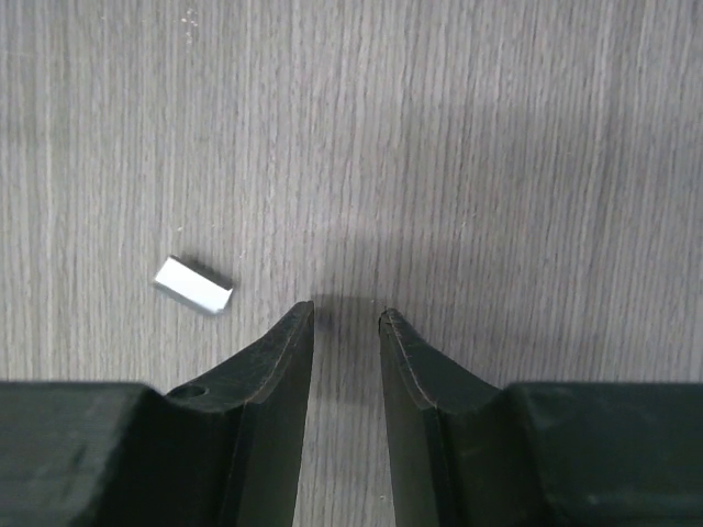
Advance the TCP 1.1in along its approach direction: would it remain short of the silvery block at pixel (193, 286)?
No
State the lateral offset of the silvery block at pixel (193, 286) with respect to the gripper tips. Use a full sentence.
The left/right displacement of the silvery block at pixel (193, 286) relative to the tool tip is 2.2in left.
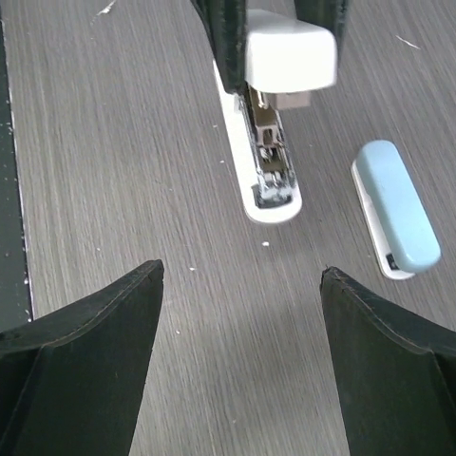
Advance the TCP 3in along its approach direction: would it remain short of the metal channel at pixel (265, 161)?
No
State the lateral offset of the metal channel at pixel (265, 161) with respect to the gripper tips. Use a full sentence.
The left/right displacement of the metal channel at pixel (265, 161) relative to the tool tip is 0.4in right.
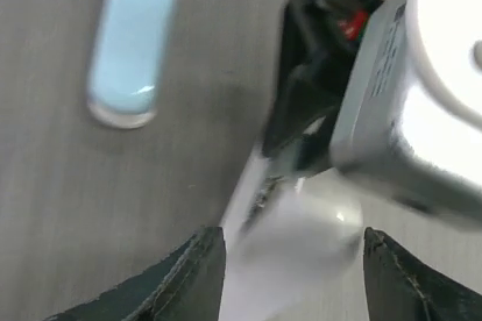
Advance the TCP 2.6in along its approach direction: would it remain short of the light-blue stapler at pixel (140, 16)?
Yes
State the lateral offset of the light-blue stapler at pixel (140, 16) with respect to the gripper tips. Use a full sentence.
The left/right displacement of the light-blue stapler at pixel (140, 16) relative to the tool tip is 2.7in left.
